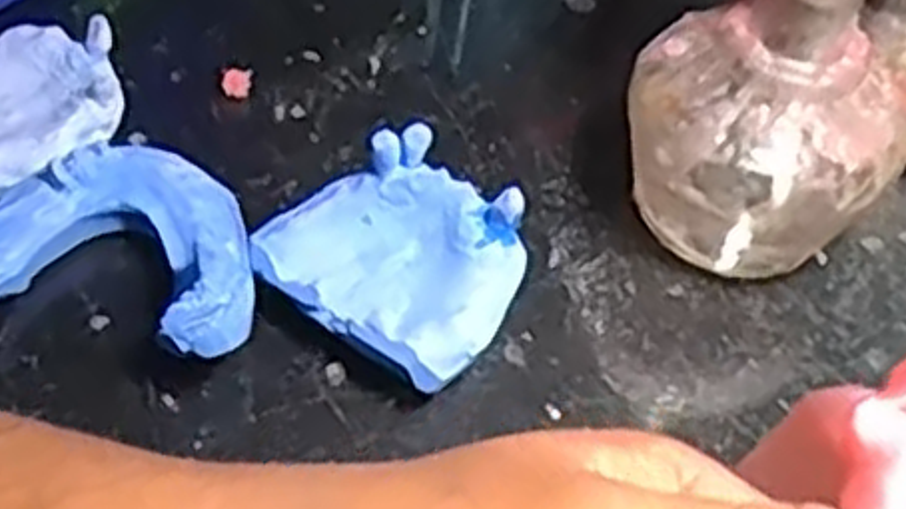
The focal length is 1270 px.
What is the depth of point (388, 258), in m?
0.32
